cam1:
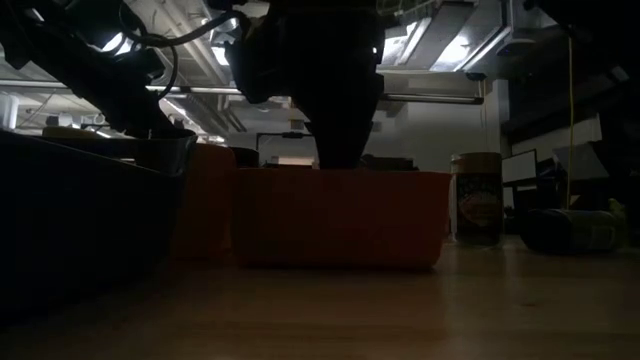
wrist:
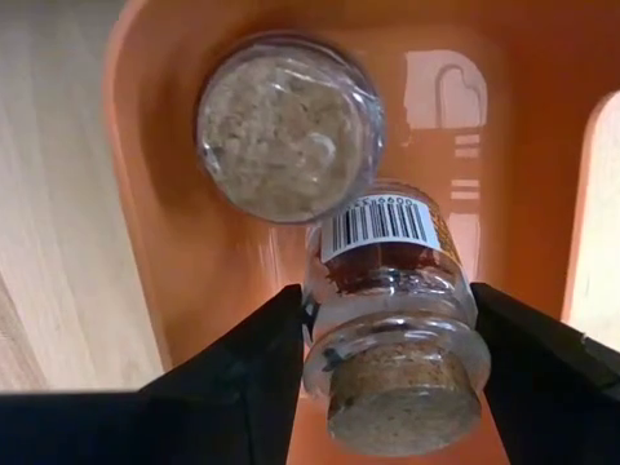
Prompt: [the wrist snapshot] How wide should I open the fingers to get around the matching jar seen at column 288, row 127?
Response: 0.036 meters.

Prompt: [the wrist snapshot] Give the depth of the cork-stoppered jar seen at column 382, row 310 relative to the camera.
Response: 0.082 meters.

